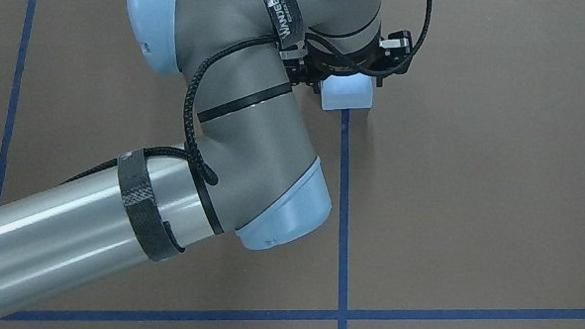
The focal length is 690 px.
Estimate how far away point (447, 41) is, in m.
0.87
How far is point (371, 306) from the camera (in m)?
0.76
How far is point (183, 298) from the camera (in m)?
0.76
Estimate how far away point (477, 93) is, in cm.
85.1
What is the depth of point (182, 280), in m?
0.77
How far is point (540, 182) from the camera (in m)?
0.81
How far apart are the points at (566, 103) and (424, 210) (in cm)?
22.2
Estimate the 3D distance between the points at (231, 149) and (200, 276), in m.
0.33
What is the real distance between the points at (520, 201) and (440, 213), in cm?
9.4
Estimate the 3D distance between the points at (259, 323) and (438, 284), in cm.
20.0
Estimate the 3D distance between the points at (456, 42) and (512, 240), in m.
0.25
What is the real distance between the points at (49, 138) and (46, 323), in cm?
20.9
